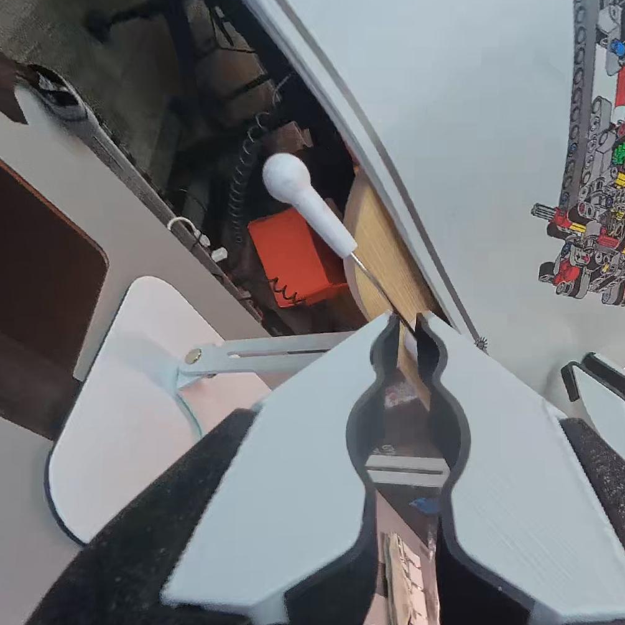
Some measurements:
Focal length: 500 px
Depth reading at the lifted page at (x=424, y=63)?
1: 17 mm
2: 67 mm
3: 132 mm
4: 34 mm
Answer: 3
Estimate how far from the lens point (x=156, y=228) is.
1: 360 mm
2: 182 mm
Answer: 1
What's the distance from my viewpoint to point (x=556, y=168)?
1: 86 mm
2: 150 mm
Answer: 2
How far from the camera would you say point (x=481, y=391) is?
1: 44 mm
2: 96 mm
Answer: 2
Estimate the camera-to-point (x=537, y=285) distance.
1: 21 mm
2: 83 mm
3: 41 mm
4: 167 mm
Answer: 4
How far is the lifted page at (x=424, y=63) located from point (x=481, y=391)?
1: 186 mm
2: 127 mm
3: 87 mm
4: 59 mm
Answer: 3
